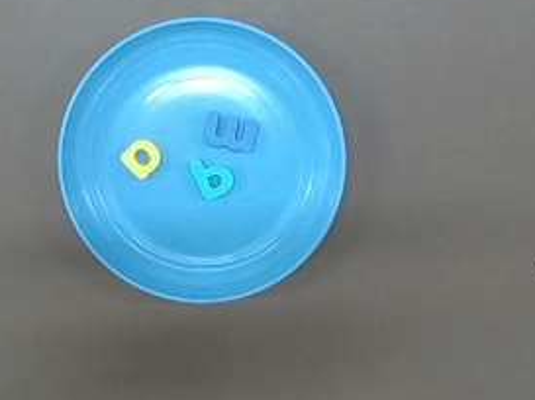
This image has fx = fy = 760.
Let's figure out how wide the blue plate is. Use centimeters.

19.8

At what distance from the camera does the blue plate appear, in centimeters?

54.9

